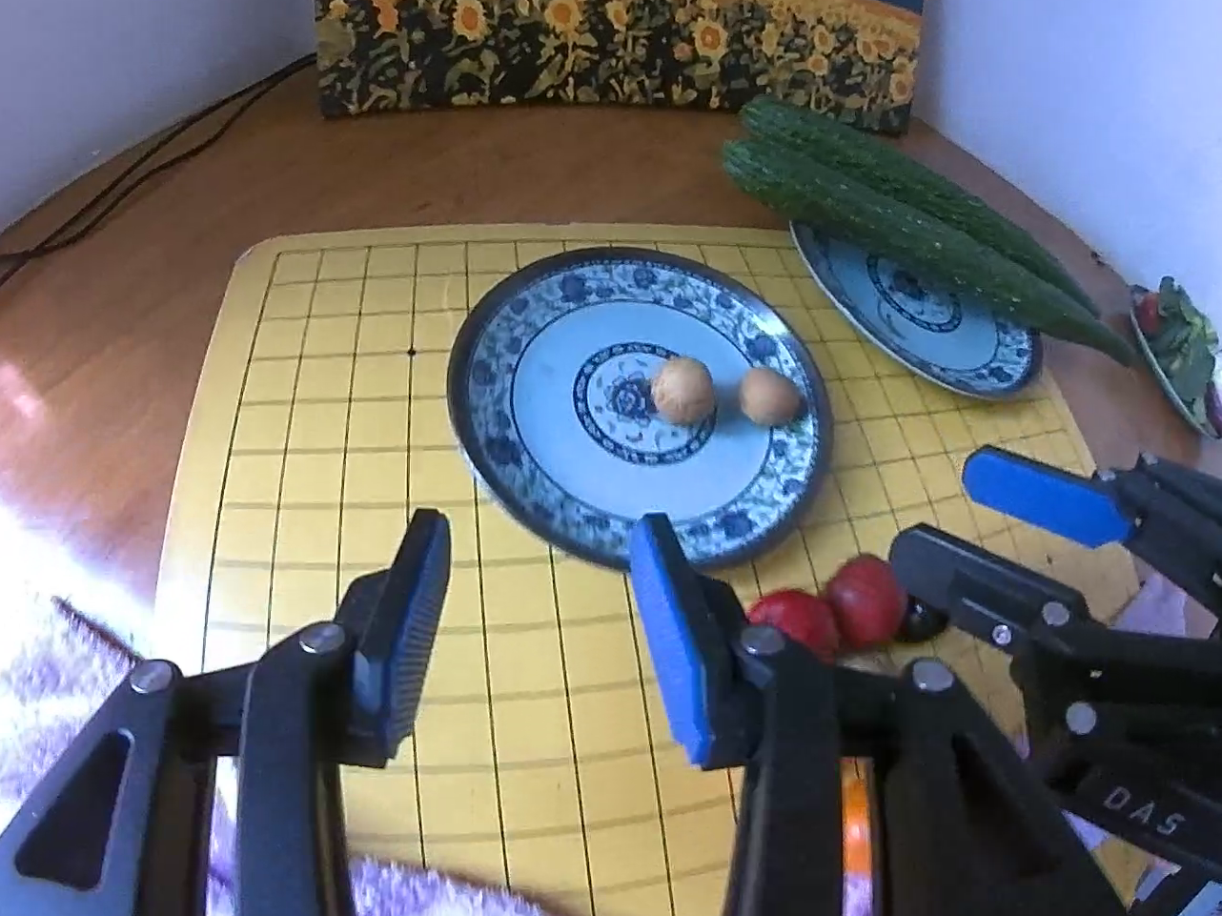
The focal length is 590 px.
Is the small round brown fruit at 684,386's width under 50 millimetres? (yes/no)
=> Yes
Report the depth value at the yellow grid board. I need it in millimeters.
=> 144
distance from the small round brown fruit at 684,386 to the yellow grid board at 541,774? I need it in millimeters.
=> 136
